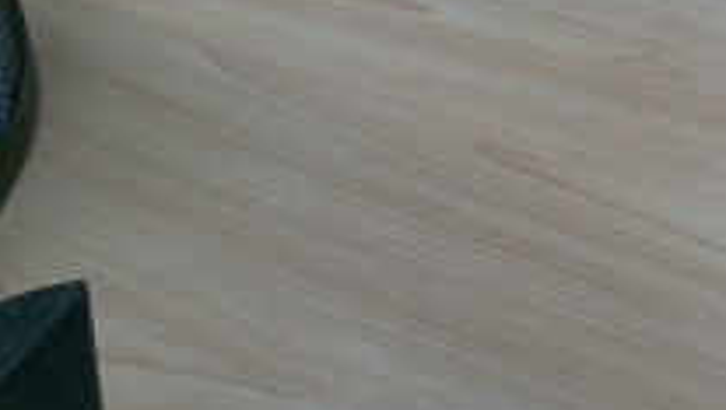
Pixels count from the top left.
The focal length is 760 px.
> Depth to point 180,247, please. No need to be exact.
About 20 cm.
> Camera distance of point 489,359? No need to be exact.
The depth is 18 cm.
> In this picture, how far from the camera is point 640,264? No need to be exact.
20 cm, roughly.
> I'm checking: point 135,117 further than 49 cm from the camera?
Nope.
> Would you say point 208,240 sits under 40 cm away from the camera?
Yep.
